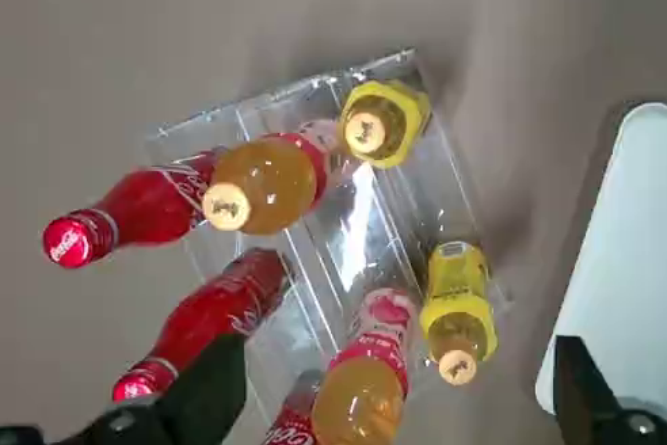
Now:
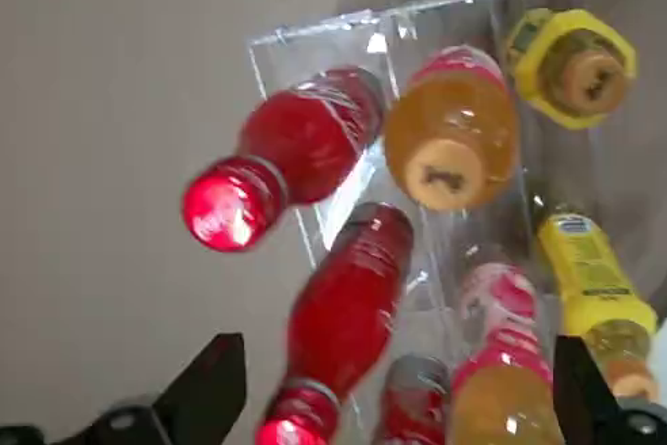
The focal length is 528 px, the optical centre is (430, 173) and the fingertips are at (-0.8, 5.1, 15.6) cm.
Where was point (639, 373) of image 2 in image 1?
[461, 349]
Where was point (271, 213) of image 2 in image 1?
[101, 243]
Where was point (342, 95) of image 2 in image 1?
[184, 166]
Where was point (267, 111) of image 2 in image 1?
[121, 183]
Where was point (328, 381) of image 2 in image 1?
[171, 359]
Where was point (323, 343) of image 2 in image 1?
[177, 336]
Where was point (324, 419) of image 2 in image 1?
[162, 380]
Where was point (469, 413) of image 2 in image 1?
[325, 396]
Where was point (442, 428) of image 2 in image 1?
[311, 414]
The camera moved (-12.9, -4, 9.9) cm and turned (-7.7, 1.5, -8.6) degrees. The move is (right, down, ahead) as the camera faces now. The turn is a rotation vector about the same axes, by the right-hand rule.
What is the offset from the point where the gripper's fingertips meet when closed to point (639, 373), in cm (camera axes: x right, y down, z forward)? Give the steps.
In image 1: (461, 349)
Lens distortion: small
With the camera's turn undone = (461, 349) rotated by (7.7, -1.5, 8.6) degrees = (426, 275)
Shift in x = 426 - 639 = -213 px
Pixels from centre = 426 - 430 = -4 px
Depth = (focal length * move right - pixels from centre * move ahead) / shift = (528 * (-12.9) - (-4) * 9.9) / (-213) = (-6811.2 - (-39.6)) / (-213) = -6771.6 / (-213) = 31.8 cm
Right of the camera ≈ 12.7 cm
Down from the camera ≈ 12.2 cm
Offset = (right, down, depth) - fingertips = (12.7, 12.2, 31.8) - (-0.8, 5.1, 15.6) = (13.5, 7.1, 16.2) cm
Between the fingers? no
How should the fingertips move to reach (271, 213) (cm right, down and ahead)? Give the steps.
In image 1: (101, 243)
Lens distortion: small
With the camera's turn undone = (101, 243) rotated by (7.7, -1.5, 8.6) degrees = (81, 121)
Shift in x = 81 - 271 = -190 px
Pixels from centre = 81 - 430 = -349 px
Depth = (focal length * move right - pixels from centre * move ahead) / shift = (528 * (-12.9) - (-349) * 9.9) / (-190) = (-6811.2 - (-3455.1)) / (-190) = -3356.1 / (-190) = 17.7 cm
Right of the camera = (x - centre x) * depth / focal length = (271 - 430) * 17.7 / 528 = -5.3 cm
Down from the camera = (y - centre y) * depth / focal length = (213 - 173) * 17.7 / 528 = 1.3 cm
Offset = (right, down, depth) - fingertips = (-5.3, 1.3, 17.7) - (-0.8, 5.1, 15.6) = (-4.5, -3.8, 2.1) cm
Between the fingers? no
